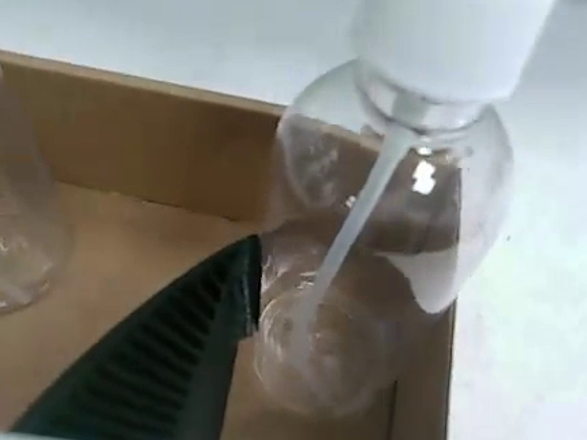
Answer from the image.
From where the picture was taken, the point at 243,135 is about 0.168 meters away.
In this image, the depth of the point at 215,77 is roughly 0.243 meters.
From the viewpoint of this photo, the point at 528,335 is 0.188 meters away.
The distance between the lens and the point at 112,93 is 0.166 meters.
The photo places the point at 144,135 at a depth of 0.178 meters.
The depth at the point at 526,330 is 0.189 meters.
